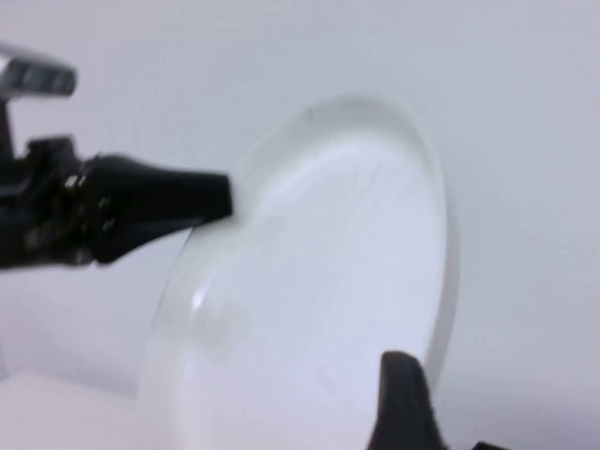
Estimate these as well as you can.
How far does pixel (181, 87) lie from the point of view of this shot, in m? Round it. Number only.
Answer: 0.62
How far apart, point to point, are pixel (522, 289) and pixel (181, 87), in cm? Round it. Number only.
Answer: 41
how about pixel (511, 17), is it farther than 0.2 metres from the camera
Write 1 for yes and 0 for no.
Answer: 1
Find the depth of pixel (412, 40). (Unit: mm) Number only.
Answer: 492
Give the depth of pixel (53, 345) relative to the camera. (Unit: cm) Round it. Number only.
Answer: 90
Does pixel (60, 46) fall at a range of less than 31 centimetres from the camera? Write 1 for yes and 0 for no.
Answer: 0
